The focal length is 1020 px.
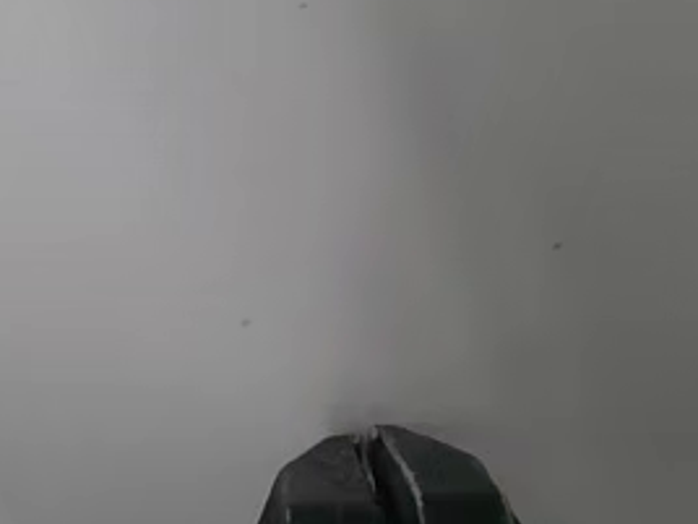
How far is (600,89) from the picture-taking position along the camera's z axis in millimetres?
84

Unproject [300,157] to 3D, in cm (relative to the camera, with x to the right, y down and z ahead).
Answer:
(-0.4, -0.9, 8.9)

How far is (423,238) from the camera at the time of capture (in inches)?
3.55

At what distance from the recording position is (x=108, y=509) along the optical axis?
10.4cm

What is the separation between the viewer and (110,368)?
0.10 meters

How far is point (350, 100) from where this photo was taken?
8.7cm

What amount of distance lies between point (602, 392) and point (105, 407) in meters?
0.05

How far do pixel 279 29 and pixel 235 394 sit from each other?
35 millimetres

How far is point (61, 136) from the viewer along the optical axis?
0.09 metres

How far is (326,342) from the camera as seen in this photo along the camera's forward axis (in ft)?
0.31

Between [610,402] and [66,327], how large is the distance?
5.2 centimetres

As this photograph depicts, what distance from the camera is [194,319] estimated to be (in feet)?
0.31

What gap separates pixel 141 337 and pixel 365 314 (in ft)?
0.07

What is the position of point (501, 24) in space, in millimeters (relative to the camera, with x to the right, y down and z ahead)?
(12, -19, 83)

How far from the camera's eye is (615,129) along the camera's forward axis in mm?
85

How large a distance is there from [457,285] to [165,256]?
2.7 centimetres

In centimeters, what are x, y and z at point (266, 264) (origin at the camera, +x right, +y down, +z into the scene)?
(-0.8, 0.0, 9.3)
